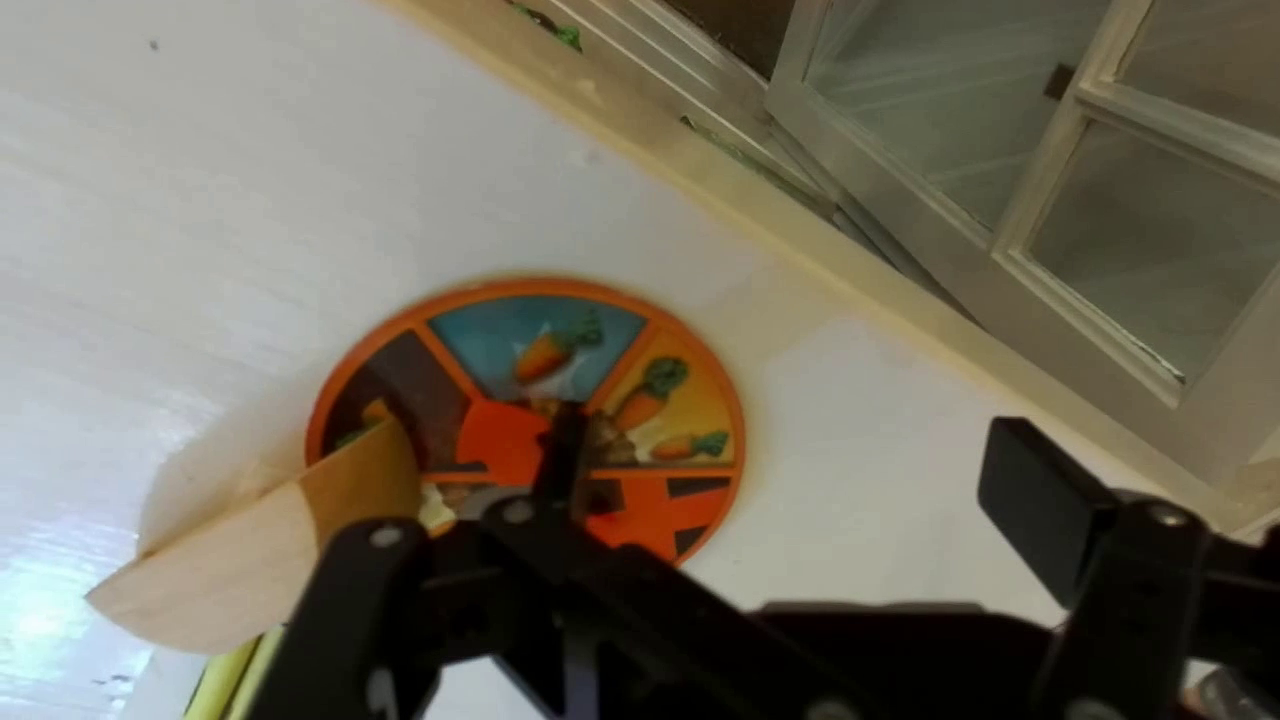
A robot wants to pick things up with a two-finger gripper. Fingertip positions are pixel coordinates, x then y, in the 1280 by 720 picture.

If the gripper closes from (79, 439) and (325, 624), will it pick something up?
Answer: Yes

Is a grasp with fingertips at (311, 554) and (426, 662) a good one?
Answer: No

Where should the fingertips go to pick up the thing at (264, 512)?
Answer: [[191, 439], [342, 578]]

